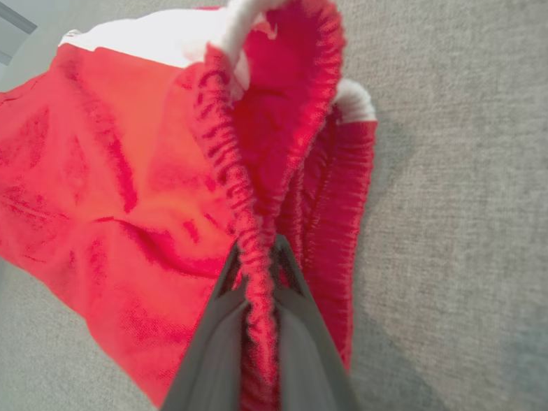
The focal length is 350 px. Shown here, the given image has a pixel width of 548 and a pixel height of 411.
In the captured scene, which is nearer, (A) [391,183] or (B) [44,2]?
(A) [391,183]

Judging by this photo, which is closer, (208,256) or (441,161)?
(441,161)

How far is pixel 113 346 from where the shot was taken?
127 millimetres

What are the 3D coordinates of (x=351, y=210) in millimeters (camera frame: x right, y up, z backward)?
(22, -1, -102)

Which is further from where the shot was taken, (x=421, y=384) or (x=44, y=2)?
(x=44, y=2)

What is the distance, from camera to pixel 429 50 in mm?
108

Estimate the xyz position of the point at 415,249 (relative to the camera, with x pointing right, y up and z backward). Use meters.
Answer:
(0.038, -0.012, -0.095)

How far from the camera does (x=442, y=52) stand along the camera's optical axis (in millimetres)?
106

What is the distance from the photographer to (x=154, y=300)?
0.122 metres

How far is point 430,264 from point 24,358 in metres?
0.245

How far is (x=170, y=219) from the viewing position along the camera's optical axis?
12.7 centimetres

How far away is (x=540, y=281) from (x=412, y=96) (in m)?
0.060

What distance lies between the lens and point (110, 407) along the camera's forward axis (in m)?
0.147

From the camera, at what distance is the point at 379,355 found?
0.306 feet

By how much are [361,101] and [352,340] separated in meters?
0.069

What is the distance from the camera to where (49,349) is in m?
0.186

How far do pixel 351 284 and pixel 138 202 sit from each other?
0.090m

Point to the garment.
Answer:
[136,177]
